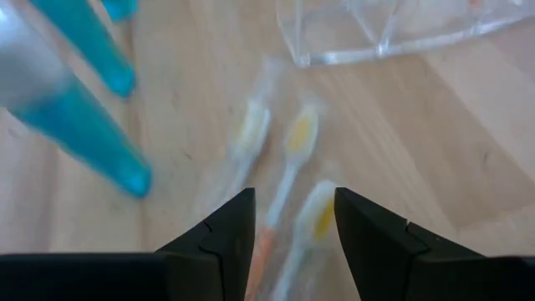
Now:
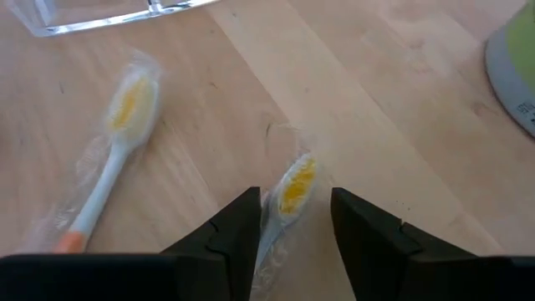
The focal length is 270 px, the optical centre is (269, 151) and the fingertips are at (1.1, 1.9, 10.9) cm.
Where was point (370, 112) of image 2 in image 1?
out of view
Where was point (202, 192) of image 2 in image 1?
[432, 203]
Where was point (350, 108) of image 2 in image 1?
out of view
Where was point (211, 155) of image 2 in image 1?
[435, 173]
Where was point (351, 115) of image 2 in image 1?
out of view
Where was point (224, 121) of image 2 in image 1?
[444, 146]
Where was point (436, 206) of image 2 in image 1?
out of view
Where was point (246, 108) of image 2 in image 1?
[463, 137]
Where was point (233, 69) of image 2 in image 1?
[448, 104]
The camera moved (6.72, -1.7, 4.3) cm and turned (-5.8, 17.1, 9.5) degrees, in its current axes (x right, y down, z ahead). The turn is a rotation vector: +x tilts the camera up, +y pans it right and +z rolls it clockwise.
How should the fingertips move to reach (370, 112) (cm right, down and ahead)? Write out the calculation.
Match in image 1: out of view, so can't triangulate
Depth by eye ≈ 13.6 cm
Right of the camera = (x - centre x) × depth / focal length = (370 - 269) × 13.6 / 270 = 5.1 cm
Down from the camera = (y - centre y) × depth / focal length = (112 - 151) × 13.6 / 270 = -2.0 cm
From the fingertips = (right, down, depth) - fingertips = (5.1, -2.0, 13.6) - (1.1, 1.9, 10.9) = (4.0, -3.9, 2.7) cm
Between the fingers? no
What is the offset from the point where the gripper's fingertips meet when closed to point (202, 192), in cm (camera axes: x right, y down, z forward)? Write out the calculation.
Match in image 1: (432, 203)
Lens distortion: small
Without the rotation = (432, 203) rotated by (5.8, -17.1, -9.5) degrees = (339, 153)
Disparity in x = 339 - 202 = 137 px
Pixels from centre = 339 - 269 = 70 px
Depth = (focal length × move right - pixels from centre × move ahead) / disparity = (270 × 6.72 - 70 × 4.3) / 137 = (1814.4 - 301) / 137 = 1513.4 / 137 = 11.0 cm
Right of the camera = (x - centre x) × depth / focal length = (202 - 269) × 11.0 / 270 = -2.7 cm
Down from the camera = (y - centre y) × depth / focal length = (192 - 151) × 11.0 / 270 = 1.7 cm
From the fingertips = (right, down, depth) - fingertips = (-2.7, 1.7, 11.0) - (1.1, 1.9, 10.9) = (-3.8, -0.2, 0.1) cm
Between the fingers? maybe
